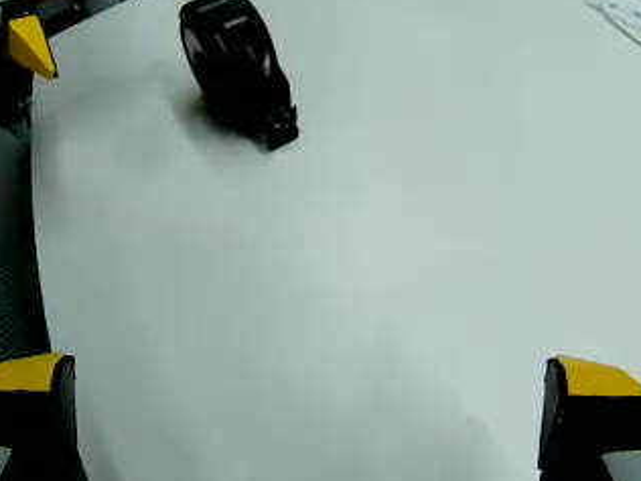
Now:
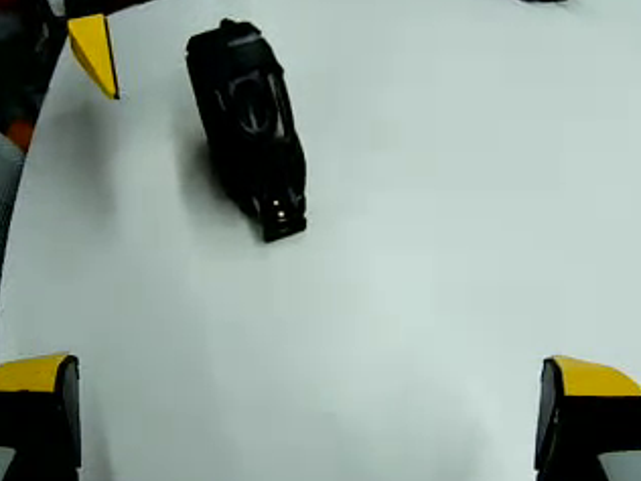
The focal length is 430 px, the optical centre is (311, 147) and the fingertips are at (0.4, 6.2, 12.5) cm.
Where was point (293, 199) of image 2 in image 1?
[285, 114]
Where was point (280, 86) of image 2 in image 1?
[263, 29]
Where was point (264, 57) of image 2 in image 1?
[248, 7]
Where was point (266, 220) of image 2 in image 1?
[268, 131]
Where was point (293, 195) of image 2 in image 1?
[284, 111]
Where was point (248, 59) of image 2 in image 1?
[230, 7]
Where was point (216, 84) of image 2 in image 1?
[214, 29]
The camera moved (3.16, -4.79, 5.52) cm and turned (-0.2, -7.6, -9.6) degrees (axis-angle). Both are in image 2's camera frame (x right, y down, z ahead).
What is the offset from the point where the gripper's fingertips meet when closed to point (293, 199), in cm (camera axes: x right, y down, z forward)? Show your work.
Same point in image 1: (285, 114)
Lens distortion: small
Without the rotation = (285, 114) rotated by (0.2, 7.6, 9.6) degrees = (348, 113)
Shift in y = 113 - 199 = -86 px
Pixels from centre = 113 - 147 = -34 px
Depth = (focal length × move down - pixels from centre × move ahead) / shift = (430 × (-4.79) - (-34) × 5.52) / (-86) = (-2059.7 - (-187.68)) / (-86) = -1872.02 / (-86) = 21.8 cm
Right of the camera = (x - centre x) × depth / focal length = (293 - 311) × 21.8 / 430 = -0.9 cm
Down from the camera = (y - centre y) × depth / focal length = (199 - 147) × 21.8 / 430 = 2.6 cm
Offset = (right, down, depth) - fingertips = (-0.9, 2.6, 21.8) - (0.4, 6.2, 12.5) = (-1.3, -3.6, 9.3) cm
Between the fingers? no
